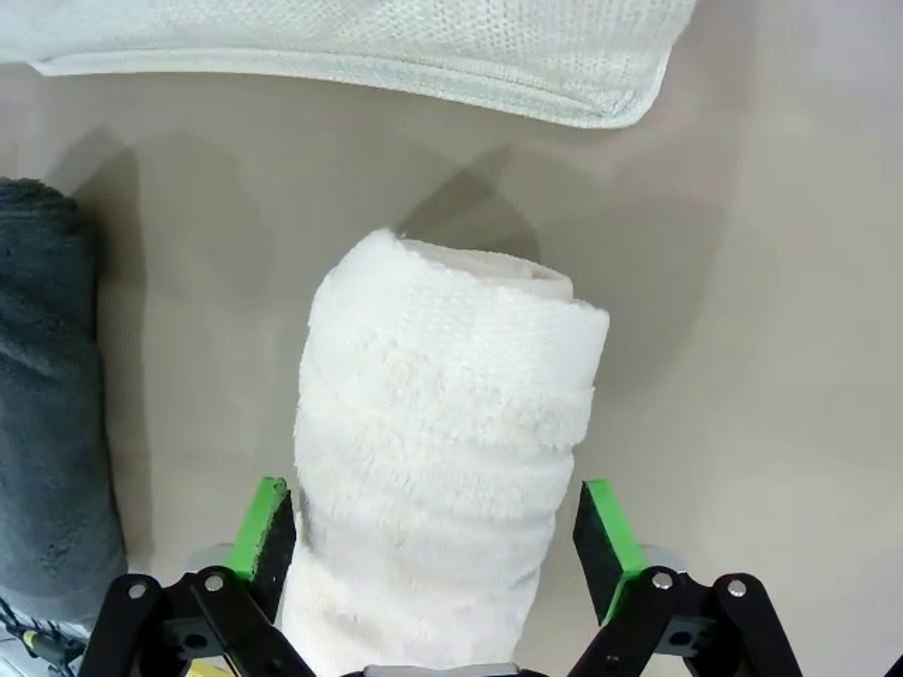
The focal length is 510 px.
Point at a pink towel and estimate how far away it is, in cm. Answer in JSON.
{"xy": [439, 453], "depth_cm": 10.8}
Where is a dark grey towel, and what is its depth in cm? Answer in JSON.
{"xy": [51, 411], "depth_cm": 15.1}
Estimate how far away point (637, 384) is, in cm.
17.0
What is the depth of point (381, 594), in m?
0.121
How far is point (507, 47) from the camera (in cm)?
9.8
